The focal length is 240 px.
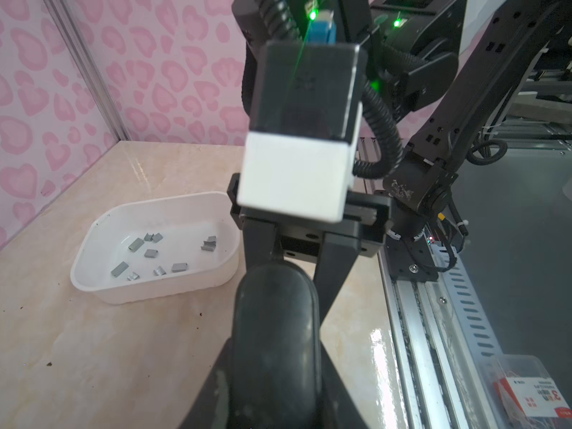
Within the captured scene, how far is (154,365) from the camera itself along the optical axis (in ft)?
1.001

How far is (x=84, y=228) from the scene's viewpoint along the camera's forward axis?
465 mm

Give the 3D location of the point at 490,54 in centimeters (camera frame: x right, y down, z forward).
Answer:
(22.9, -16.8, 28.4)

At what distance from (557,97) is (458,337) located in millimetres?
848

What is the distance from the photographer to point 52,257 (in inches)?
16.49

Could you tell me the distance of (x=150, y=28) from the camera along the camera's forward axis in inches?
21.94

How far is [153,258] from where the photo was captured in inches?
16.30

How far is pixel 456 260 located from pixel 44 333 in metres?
0.624

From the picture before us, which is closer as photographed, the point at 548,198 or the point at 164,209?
the point at 164,209

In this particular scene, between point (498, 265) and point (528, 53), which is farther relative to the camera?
point (498, 265)

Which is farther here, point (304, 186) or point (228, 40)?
point (228, 40)

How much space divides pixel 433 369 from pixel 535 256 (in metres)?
0.280

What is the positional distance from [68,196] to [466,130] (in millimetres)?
771

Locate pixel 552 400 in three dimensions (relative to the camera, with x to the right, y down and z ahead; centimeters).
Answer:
(27.8, 18.2, 27.0)

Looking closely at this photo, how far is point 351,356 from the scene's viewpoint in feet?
1.051

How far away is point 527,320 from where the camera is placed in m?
0.353

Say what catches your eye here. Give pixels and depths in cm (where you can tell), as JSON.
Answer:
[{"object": "black stapler", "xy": [276, 326]}, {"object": "staples", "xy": [149, 253], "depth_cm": 41.7}]

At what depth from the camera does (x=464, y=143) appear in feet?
1.046
